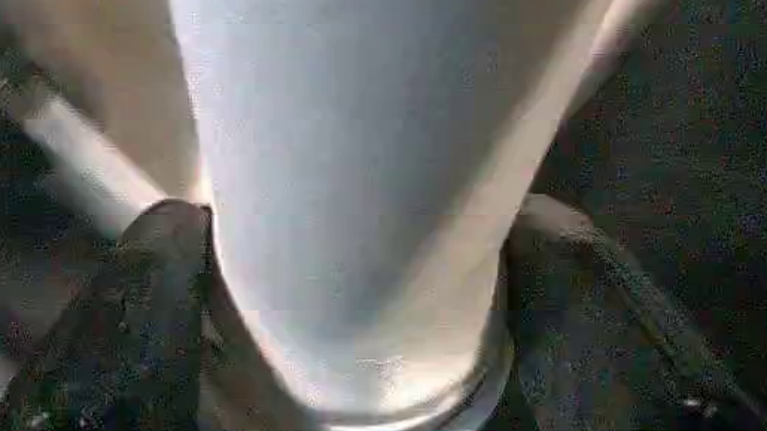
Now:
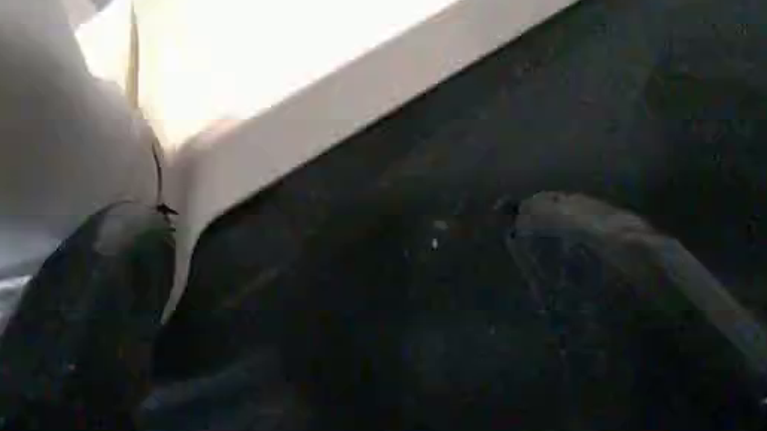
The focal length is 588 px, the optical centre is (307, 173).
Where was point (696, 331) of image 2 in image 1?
on the gripper
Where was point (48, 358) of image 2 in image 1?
on the gripper
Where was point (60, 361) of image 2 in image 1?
on the gripper
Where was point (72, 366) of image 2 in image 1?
on the gripper
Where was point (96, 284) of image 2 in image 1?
on the gripper
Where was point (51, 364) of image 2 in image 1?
on the gripper
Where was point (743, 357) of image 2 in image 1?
on the gripper
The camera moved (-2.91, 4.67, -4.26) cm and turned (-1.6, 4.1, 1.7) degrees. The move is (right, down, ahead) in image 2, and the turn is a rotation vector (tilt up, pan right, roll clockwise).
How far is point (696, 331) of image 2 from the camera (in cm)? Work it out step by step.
Same point in image 1: it moves with the camera, so can't triangulate
Depth ≈ 6.3 cm
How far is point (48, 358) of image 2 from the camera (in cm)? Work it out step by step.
Same point in image 1: it moves with the camera, so can't triangulate
Depth ≈ 6.2 cm
